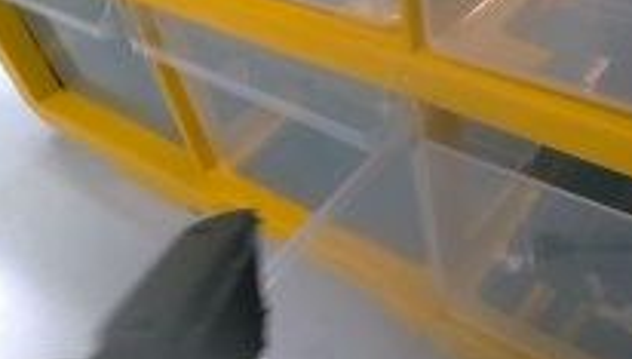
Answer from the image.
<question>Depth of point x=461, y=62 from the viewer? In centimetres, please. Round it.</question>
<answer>15</answer>
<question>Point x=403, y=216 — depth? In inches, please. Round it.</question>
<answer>7</answer>
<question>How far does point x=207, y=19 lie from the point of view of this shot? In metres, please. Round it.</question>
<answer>0.21</answer>
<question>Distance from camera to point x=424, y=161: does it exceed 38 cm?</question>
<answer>no</answer>
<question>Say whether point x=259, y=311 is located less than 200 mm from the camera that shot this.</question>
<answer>yes</answer>
